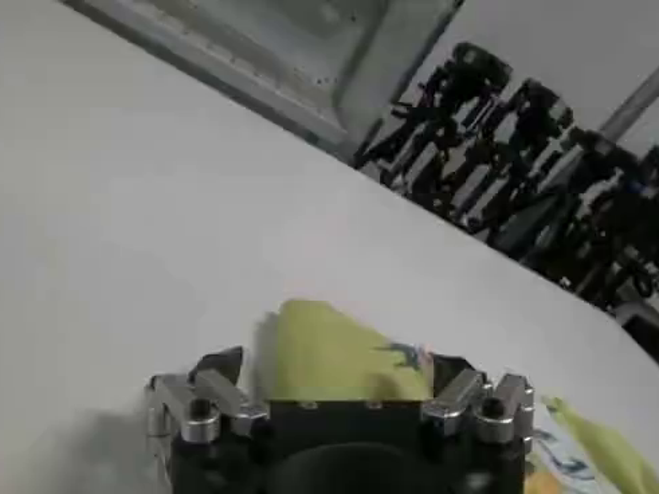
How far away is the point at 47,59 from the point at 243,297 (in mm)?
277

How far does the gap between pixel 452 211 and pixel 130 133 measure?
1.147 meters

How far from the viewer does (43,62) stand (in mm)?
348

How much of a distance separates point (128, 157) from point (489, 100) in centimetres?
96.9

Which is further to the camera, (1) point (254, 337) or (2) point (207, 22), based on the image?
(2) point (207, 22)

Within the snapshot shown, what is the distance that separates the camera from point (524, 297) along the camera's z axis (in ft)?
1.976

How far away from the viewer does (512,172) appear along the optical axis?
138.8cm

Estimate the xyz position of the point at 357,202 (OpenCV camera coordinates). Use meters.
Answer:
(0.032, -0.052, 0.516)

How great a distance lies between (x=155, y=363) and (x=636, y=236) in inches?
66.93

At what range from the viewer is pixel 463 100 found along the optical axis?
3.787 ft

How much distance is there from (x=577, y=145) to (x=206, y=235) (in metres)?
1.551

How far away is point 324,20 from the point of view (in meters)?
1.260

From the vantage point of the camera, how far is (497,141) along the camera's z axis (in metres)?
1.360

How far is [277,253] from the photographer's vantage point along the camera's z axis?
32.6 centimetres

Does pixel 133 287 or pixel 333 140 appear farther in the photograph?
pixel 333 140

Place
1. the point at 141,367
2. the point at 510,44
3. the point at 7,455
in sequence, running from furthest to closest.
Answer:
the point at 510,44, the point at 141,367, the point at 7,455

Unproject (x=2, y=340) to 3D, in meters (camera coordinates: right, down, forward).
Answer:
(-0.124, 0.035, 0.160)

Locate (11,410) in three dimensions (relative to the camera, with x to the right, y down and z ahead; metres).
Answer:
(-0.109, 0.056, 0.144)

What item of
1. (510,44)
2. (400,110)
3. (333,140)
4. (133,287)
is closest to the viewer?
(133,287)

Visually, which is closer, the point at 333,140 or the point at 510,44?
the point at 333,140

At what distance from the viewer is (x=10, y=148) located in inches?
9.68

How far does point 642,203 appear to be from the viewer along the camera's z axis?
149.0 centimetres

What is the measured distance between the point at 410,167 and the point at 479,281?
2.279ft
